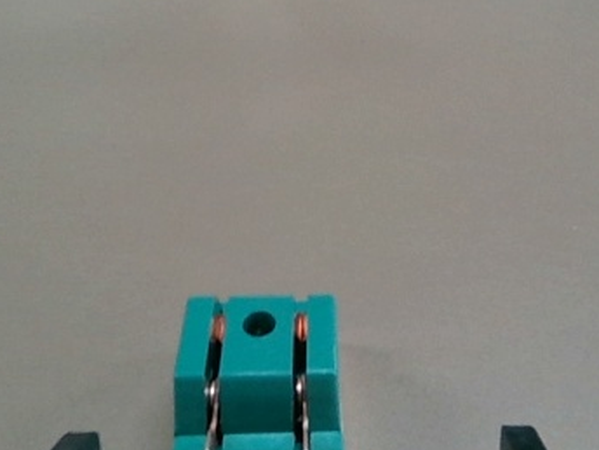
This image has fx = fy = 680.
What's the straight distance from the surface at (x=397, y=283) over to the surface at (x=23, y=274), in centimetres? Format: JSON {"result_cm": 14.1}
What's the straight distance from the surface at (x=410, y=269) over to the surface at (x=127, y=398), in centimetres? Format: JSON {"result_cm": 11.0}
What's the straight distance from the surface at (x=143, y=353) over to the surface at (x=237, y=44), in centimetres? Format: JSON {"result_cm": 22.1}
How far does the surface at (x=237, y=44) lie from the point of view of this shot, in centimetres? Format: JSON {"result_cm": 39.5}
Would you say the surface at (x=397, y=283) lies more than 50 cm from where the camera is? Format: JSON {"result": false}
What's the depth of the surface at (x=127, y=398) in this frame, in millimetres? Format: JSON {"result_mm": 221}
